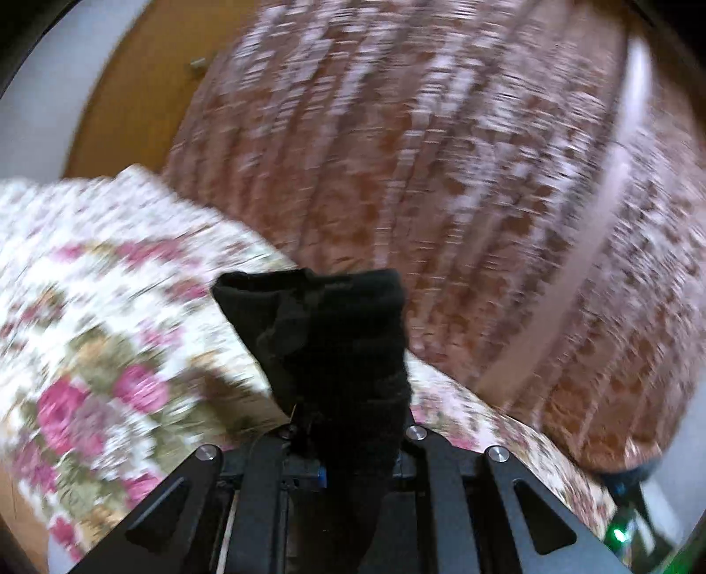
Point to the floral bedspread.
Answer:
[102,353]

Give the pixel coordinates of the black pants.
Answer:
(327, 349)

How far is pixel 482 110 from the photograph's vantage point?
0.40 meters

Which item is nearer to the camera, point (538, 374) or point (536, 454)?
point (536, 454)

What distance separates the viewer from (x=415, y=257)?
1.832ft

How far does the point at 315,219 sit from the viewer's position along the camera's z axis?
595 mm

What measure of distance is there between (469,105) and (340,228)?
0.40 metres

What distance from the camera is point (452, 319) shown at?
0.61m

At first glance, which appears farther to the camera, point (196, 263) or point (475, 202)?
point (475, 202)

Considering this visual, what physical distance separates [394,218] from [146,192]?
63.0cm

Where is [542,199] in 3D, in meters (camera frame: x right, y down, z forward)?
(0.408, -0.229, 0.437)

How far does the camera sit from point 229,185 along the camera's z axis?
1.849ft

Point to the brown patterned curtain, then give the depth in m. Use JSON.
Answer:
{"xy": [441, 177], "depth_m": 0.483}

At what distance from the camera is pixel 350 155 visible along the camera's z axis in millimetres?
508

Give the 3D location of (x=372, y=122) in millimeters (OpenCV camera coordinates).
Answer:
(45, -381, 465)

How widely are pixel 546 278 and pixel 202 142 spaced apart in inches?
34.94

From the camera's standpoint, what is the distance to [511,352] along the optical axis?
1.821 feet

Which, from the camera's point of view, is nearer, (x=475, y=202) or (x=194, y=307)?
(x=194, y=307)

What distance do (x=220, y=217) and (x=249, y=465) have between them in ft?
2.19

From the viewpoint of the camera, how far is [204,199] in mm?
589
